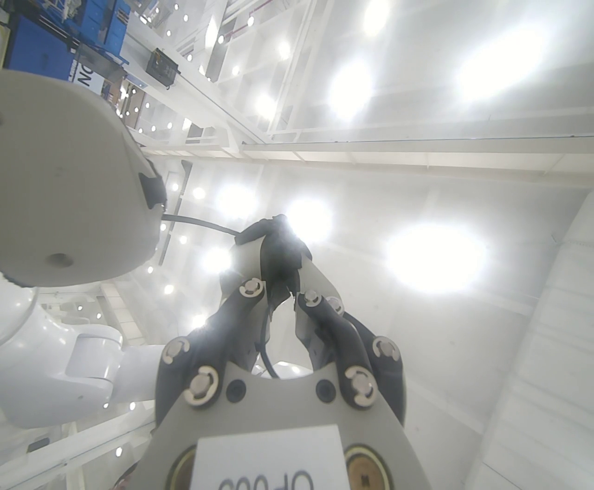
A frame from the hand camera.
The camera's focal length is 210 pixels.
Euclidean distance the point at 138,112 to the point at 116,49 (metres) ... 2.70
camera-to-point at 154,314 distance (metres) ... 6.54
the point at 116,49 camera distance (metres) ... 3.79
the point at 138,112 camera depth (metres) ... 6.15
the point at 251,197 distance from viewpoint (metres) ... 6.09
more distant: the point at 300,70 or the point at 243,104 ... point at 243,104
